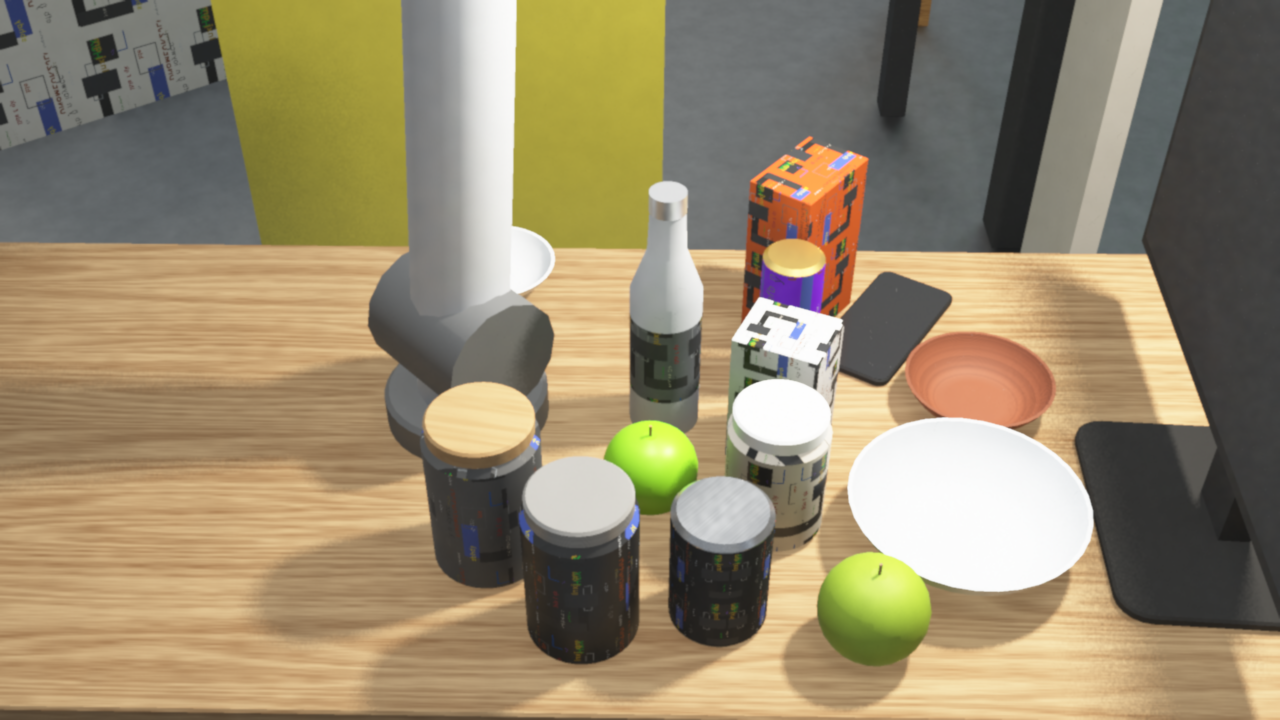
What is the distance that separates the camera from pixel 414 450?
1.160 m

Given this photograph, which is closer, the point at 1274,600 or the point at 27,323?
the point at 1274,600

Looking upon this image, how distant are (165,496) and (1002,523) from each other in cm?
68.0

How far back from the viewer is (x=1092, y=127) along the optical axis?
2.167 m

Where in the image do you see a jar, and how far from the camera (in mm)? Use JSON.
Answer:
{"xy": [479, 480], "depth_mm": 976}

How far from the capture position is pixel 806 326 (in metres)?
1.103

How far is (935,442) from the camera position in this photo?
1.141 metres

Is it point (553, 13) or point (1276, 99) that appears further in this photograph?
point (553, 13)

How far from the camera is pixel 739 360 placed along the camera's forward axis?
110.0cm

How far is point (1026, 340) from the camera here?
1.292 m

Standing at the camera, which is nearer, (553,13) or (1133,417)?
(1133,417)

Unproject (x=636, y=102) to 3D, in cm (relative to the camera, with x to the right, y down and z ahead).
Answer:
(-0.6, -41.8, 223.8)

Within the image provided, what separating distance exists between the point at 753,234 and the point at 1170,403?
0.399 metres

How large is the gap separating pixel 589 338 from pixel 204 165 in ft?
7.093

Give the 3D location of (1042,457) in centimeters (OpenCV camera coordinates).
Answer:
(32.5, 7.9, 111.3)

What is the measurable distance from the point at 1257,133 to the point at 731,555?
0.500m

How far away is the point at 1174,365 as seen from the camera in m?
1.265

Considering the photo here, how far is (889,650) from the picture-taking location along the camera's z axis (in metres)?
0.962
